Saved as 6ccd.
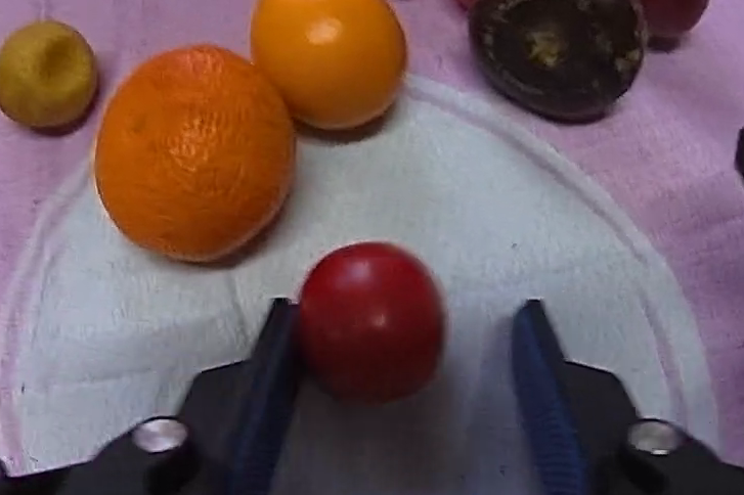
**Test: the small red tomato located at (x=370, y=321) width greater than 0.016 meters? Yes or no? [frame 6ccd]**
Yes

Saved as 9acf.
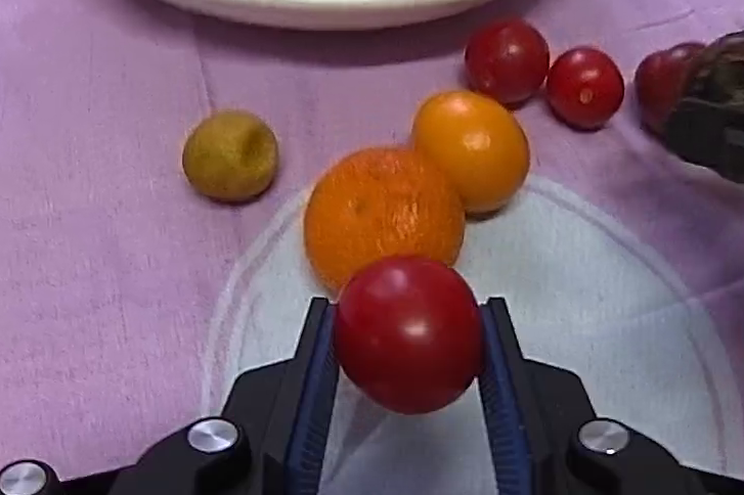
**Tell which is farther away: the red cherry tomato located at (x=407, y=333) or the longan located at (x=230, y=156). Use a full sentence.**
In terms of distance to the camera, between the red cherry tomato located at (x=407, y=333) and the longan located at (x=230, y=156) the larger belongs to the longan.

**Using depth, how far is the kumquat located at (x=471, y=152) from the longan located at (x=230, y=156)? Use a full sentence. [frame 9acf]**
The direct distance between the kumquat located at (x=471, y=152) and the longan located at (x=230, y=156) works out to 0.070 meters.

